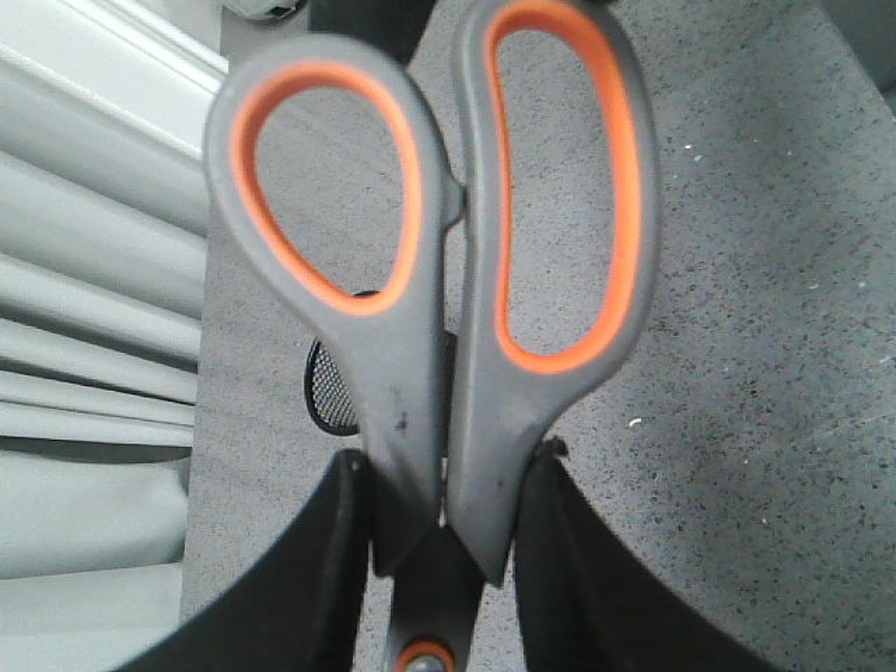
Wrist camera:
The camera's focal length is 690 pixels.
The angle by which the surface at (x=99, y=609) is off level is 89°.
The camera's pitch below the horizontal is 44°.
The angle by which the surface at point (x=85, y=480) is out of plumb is 4°.
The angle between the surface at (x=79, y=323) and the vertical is 7°.
